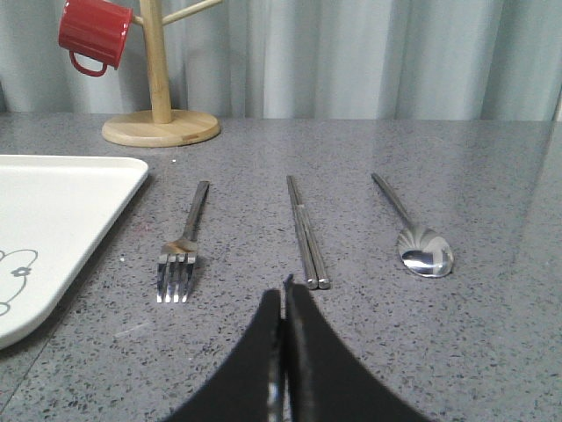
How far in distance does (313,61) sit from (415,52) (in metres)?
0.145

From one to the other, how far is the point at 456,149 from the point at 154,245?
387 millimetres

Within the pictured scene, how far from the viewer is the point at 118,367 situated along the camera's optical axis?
0.698ft

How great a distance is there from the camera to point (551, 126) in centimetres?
63.6

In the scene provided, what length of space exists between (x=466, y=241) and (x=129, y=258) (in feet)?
0.810

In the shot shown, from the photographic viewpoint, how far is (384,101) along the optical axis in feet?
2.106

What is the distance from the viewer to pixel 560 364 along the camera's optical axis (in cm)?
22.0

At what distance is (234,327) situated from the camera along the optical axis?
0.785 feet

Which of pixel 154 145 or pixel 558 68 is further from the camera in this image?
pixel 558 68

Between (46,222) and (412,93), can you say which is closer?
(46,222)

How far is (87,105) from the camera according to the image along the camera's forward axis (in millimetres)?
659

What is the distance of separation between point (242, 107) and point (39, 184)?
33.0 cm

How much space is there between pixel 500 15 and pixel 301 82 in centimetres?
28.5

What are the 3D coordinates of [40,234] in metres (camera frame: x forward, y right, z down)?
(0.323, -0.176, 0.025)

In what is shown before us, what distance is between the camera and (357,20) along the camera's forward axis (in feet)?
1.936

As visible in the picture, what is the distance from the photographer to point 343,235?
0.334 meters

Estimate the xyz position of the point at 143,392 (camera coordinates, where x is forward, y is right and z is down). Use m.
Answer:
(0.200, -0.062, 0.088)

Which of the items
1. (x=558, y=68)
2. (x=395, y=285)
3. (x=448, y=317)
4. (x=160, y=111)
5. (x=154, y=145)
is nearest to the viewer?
(x=448, y=317)

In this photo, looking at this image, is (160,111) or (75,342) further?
(160,111)

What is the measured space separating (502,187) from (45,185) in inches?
17.09

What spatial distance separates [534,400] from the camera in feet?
0.654

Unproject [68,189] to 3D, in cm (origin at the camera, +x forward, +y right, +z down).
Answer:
(39.7, -19.1, -1.0)

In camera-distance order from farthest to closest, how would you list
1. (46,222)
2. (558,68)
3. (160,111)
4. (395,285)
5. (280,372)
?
(558,68) → (160,111) → (46,222) → (395,285) → (280,372)
